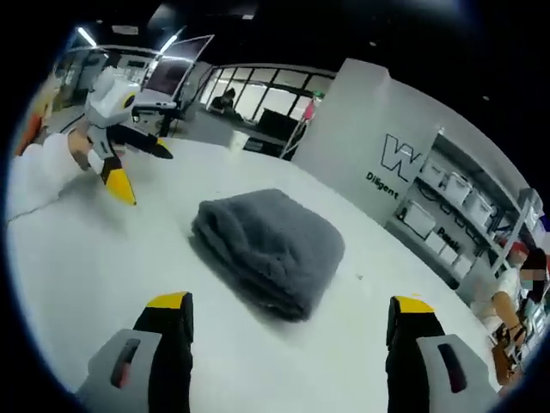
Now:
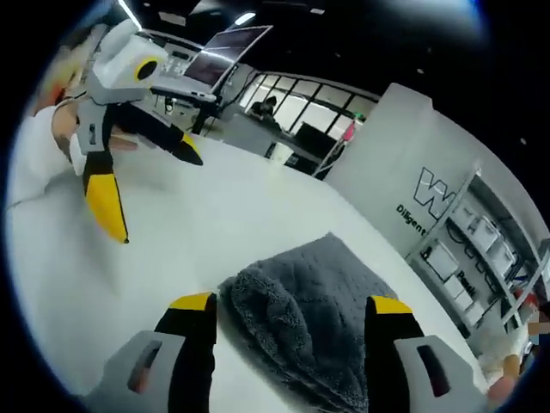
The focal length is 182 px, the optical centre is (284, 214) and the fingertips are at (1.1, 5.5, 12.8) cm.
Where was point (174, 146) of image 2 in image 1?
[151, 148]
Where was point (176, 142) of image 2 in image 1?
[153, 145]
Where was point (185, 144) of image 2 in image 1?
[159, 145]
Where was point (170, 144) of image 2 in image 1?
[148, 147]
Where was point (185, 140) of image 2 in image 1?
[159, 143]
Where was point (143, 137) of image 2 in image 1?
[129, 145]
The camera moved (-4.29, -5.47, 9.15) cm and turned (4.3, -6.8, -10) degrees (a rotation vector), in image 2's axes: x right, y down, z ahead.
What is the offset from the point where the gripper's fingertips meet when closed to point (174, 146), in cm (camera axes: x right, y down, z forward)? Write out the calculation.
In image 1: (151, 148)
Lens distortion: too large to triangulate
Estimated depth ≈ 18.5 cm
Right of the camera ≈ -13.8 cm
Down from the camera ≈ -8.5 cm
Offset = (right, down, depth) − fingertips = (-13.8, -8.5, 18.5) − (1.1, 5.5, 12.8) = (-14.9, -14.0, 5.7) cm
Is that point where the fingertips would close? no
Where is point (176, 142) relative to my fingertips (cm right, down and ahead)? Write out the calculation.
In image 1: (153, 145)
Lens distortion: too large to triangulate
Estimated depth ≈ 18.2 cm
Right of the camera ≈ -13.3 cm
Down from the camera ≈ -8.9 cm
Offset = (right, down, depth) − fingertips = (-13.3, -8.9, 18.2) − (1.1, 5.5, 12.8) = (-14.4, -14.4, 5.4) cm
Is that point where the fingertips would close? no
